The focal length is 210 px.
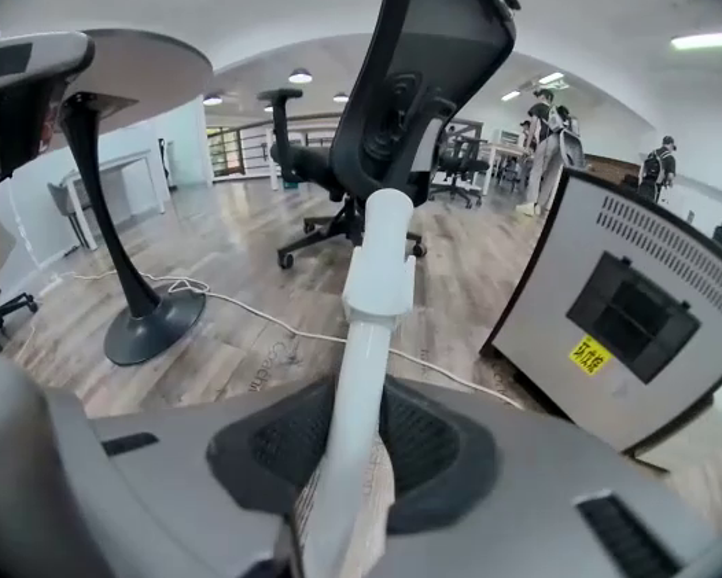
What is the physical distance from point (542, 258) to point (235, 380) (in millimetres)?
705

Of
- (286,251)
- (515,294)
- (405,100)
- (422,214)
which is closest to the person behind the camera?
(515,294)

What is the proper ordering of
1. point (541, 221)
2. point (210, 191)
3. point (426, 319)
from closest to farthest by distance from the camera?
point (426, 319) < point (541, 221) < point (210, 191)

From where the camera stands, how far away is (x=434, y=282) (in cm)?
78.6

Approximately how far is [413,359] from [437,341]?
0.323 feet

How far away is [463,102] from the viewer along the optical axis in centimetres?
47.6

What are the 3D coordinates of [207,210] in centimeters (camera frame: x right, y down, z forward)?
(-147.0, -73.1, 162.8)

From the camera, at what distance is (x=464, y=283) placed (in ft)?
2.581

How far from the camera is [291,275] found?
0.806m

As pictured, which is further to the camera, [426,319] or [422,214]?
[422,214]

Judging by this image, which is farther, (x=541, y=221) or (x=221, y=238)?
(x=541, y=221)

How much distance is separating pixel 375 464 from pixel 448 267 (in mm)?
788

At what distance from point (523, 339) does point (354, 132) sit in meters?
0.606

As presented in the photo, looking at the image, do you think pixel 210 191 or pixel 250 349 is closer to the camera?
pixel 250 349

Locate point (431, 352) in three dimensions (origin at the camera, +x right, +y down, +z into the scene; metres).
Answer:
(0.190, 0.171, 0.532)

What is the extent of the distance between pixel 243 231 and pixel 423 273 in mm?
1109

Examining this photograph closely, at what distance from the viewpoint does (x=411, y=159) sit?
49.3 centimetres

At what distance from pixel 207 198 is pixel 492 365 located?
3096 mm

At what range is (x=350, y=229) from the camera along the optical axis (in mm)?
820

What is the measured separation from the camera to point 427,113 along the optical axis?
402 millimetres

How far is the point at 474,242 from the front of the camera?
3.671ft

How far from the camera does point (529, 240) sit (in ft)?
4.007

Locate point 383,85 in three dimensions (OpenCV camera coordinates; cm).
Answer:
(5.2, -46.1, 34.6)
